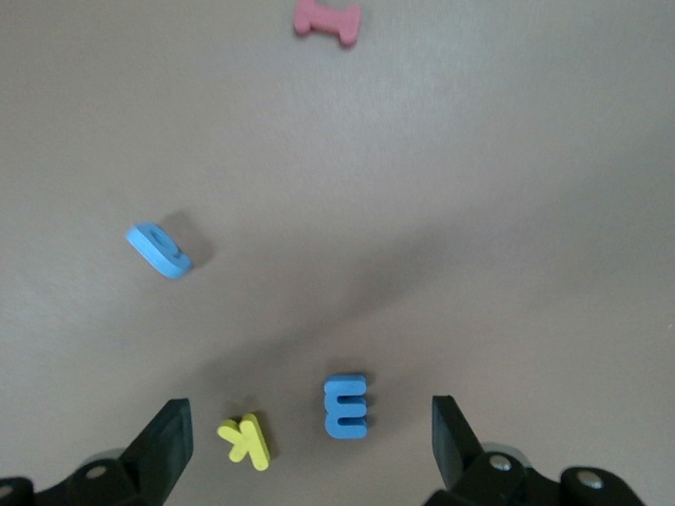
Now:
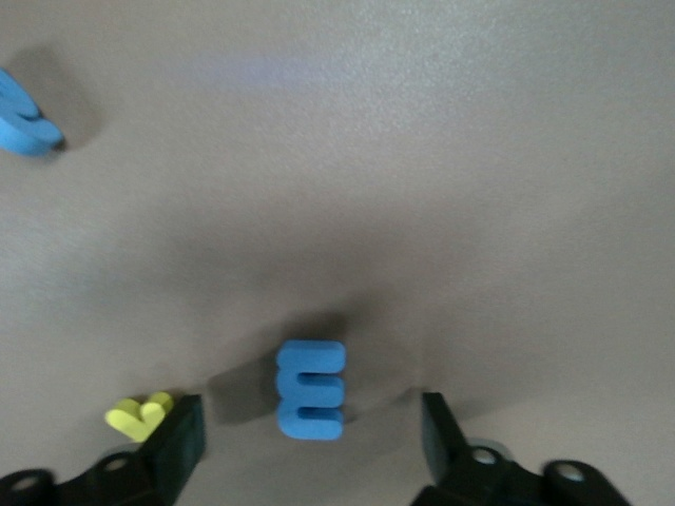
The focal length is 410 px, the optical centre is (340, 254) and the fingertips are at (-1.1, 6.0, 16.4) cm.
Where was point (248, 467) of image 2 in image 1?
[306, 460]
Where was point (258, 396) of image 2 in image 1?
[313, 412]
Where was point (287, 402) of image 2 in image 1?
[331, 415]
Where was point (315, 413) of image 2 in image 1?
[349, 421]
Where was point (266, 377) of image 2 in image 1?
[317, 400]
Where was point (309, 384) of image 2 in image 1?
[344, 403]
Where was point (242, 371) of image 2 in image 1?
[301, 397]
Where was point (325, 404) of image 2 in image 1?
[355, 415]
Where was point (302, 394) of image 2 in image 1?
[340, 410]
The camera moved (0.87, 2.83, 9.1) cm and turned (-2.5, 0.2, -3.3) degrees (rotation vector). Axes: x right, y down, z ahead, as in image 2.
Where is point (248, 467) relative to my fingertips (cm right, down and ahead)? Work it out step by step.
Match in image 1: (306, 460)
Lens distortion: small
With the camera's turn undone = (306, 460) rotated by (2.5, -0.2, 3.3) degrees = (294, 436)
Shift in x = 294 - 248 = 46 px
Pixels from centre = 294 - 340 = -46 px
Depth = (focal length · move right - pixels from centre · move ahead) / shift = (410 · 0.87 - (-46) · 9.1) / 46 = (356.7 - (-418.6)) / 46 = 775.3 / 46 = 16.9 cm
Right of the camera = (x - centre x) · depth / focal length = (248 - 340) · 16.9 / 410 = -3.8 cm
Down from the camera = (y - centre y) · depth / focal length = (467 - 254) · 16.9 / 410 = 8.8 cm
Offset = (right, down, depth) - fingertips = (-3.8, 8.8, 16.9) - (-1.1, 6.0, 16.4) = (-2.7, 2.8, 0.5) cm
Between the fingers? no
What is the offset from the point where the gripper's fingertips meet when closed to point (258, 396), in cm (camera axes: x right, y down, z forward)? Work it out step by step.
Match in image 1: (313, 412)
Lens distortion: small
With the camera's turn undone = (313, 412) rotated by (2.5, -0.2, 3.3) degrees = (304, 390)
Shift in x = 304 - 258 = 46 px
Pixels from centre = 304 - 340 = -36 px
Depth = (focal length · move right - pixels from centre · move ahead) / shift = (410 · 0.87 - (-36) · 9.1) / 46 = (356.7 - (-327.6)) / 46 = 684.3 / 46 = 14.9 cm
Right of the camera = (x - centre x) · depth / focal length = (258 - 340) · 14.9 / 410 = -3.0 cm
Down from the camera = (y - centre y) · depth / focal length = (396 - 254) · 14.9 / 410 = 5.2 cm
Offset = (right, down, depth) - fingertips = (-3.0, 5.2, 14.9) - (-1.1, 6.0, 16.4) = (-1.9, -0.8, -1.5) cm
Between the fingers? yes
